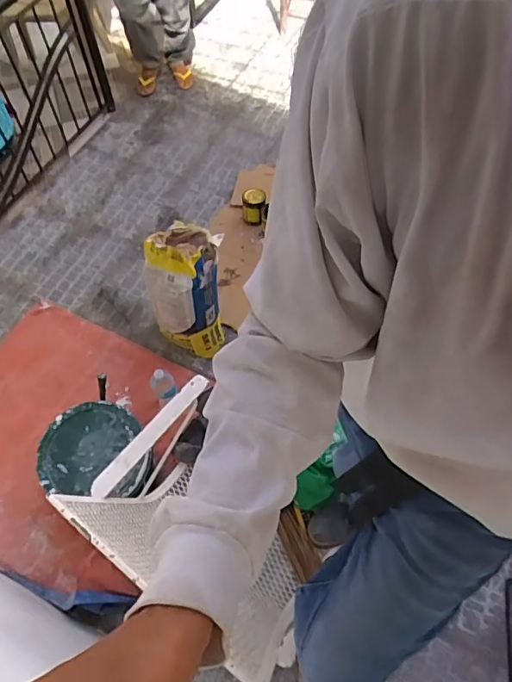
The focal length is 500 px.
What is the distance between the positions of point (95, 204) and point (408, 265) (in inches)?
91.60

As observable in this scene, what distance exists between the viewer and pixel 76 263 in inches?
86.25

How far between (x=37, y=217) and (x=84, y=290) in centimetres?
53.0

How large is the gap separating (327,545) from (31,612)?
0.92 meters

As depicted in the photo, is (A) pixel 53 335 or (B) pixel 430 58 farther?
(A) pixel 53 335

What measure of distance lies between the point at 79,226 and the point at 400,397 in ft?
7.20

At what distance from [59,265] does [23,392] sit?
600mm

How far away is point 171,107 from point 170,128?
6.20 inches

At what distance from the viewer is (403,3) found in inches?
7.49

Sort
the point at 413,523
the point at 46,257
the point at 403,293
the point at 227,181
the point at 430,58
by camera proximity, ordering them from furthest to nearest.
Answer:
the point at 227,181 → the point at 46,257 → the point at 413,523 → the point at 403,293 → the point at 430,58

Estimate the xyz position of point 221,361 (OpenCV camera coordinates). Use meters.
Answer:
(-0.026, 0.015, 0.375)

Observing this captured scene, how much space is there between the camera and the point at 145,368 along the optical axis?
6.222 feet

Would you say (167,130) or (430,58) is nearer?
(430,58)

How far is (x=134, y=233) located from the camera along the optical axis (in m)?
2.18

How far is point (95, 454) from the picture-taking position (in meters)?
1.40

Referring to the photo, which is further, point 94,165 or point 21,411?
point 94,165

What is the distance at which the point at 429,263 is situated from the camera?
0.25 metres

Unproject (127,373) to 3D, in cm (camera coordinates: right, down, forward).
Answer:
(-48.6, 12.2, 190.3)

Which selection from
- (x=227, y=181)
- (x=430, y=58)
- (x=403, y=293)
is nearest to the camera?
(x=430, y=58)

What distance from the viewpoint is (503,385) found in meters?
0.26

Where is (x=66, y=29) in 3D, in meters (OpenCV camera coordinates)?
(-0.881, -1.452, 2.349)

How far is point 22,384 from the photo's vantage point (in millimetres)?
1886

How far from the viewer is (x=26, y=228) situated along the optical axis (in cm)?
229.3
